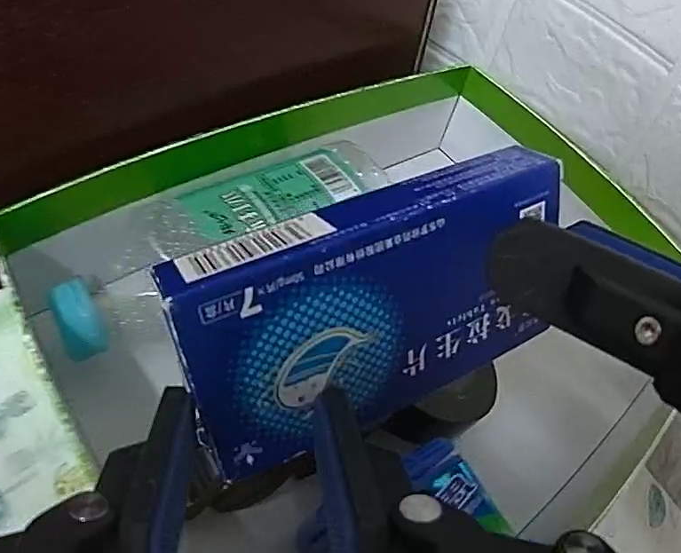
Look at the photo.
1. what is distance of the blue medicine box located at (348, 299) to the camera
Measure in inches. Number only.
4.3
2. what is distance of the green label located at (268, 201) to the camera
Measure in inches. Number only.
8.2
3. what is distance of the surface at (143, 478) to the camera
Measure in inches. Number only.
3.2
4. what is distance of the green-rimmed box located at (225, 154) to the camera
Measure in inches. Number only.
8.9
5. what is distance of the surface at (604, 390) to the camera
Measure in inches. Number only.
10.4
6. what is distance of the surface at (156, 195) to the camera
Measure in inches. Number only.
8.5
